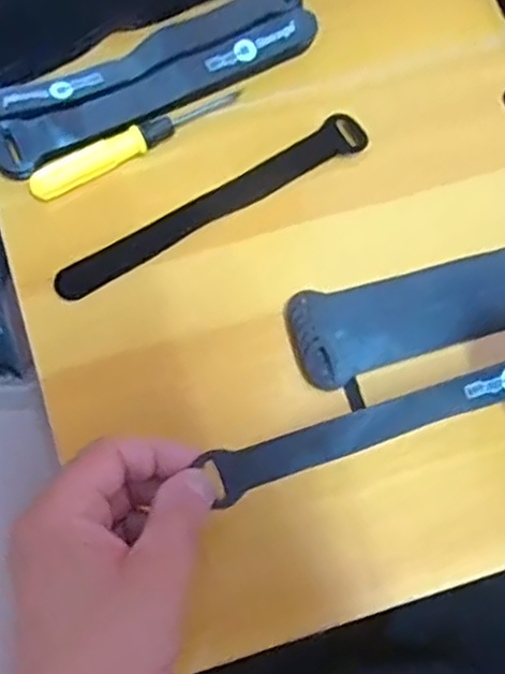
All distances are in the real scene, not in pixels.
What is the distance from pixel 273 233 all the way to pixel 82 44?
0.161 metres

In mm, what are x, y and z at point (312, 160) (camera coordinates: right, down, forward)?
(35, -101, 460)

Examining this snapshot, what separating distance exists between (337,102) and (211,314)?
14.6 cm

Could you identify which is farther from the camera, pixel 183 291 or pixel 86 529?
pixel 183 291

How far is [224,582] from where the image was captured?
389 millimetres

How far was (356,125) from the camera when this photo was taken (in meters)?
0.466

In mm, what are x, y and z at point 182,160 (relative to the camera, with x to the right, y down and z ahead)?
(-40, -99, 452)

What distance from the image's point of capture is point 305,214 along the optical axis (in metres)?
0.452

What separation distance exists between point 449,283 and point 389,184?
6.9 centimetres

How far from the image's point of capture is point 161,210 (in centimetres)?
44.7

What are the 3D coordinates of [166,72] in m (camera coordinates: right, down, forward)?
(-0.049, -0.150, 0.462)

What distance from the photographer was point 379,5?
1.682 ft

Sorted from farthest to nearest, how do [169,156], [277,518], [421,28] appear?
[421,28] → [169,156] → [277,518]

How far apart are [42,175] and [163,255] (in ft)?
0.263

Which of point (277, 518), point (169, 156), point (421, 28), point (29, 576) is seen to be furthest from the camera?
point (421, 28)

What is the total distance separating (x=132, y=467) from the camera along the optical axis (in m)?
0.324

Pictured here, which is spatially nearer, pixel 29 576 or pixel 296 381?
pixel 29 576

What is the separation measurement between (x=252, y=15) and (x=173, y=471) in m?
0.286

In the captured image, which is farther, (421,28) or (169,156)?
(421,28)

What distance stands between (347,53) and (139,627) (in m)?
0.359

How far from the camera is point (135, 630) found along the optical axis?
0.286 meters

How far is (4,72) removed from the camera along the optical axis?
46.0 cm

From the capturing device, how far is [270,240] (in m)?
0.446
